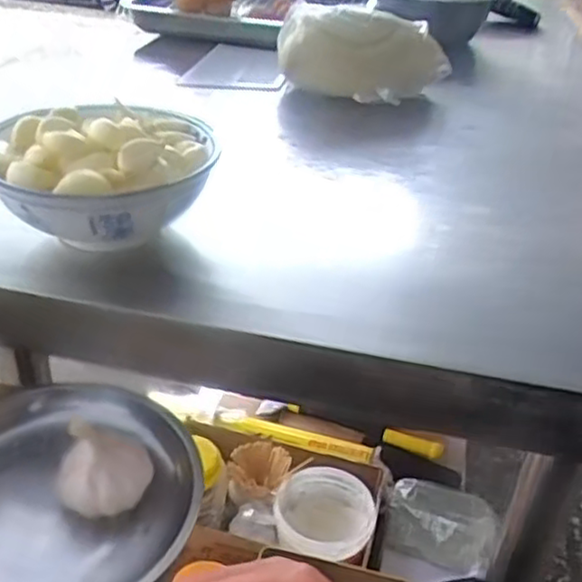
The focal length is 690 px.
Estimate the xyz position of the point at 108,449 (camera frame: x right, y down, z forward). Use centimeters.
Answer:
(-11.1, 9.6, 41.8)

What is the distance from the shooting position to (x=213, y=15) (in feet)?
3.026

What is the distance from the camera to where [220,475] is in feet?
2.941

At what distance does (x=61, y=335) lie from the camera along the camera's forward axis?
44.4 cm

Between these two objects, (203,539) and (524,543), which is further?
(203,539)

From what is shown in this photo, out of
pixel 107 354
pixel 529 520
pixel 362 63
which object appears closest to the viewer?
pixel 107 354

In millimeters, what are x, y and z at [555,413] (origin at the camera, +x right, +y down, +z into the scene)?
(148, 69, 392)

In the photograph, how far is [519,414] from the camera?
400 mm

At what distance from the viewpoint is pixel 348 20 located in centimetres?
73.2

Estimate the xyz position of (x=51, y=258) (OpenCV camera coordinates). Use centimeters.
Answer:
(-16.3, -2.2, 46.8)

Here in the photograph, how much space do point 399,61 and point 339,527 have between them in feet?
2.002

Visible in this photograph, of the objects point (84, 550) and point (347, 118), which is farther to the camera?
point (347, 118)

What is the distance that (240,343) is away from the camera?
16.24 inches

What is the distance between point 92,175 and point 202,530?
0.574 metres

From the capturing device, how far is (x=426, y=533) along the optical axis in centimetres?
89.4

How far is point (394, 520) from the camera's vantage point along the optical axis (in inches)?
35.62

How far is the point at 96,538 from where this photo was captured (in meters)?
0.417

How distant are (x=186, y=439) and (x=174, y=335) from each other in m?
0.085

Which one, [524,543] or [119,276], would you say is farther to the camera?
[524,543]

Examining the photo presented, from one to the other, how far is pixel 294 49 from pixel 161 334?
449 millimetres

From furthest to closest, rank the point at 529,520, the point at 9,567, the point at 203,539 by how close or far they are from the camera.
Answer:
the point at 203,539 > the point at 529,520 > the point at 9,567

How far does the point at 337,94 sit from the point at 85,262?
41.4 centimetres

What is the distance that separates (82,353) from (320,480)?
553 millimetres
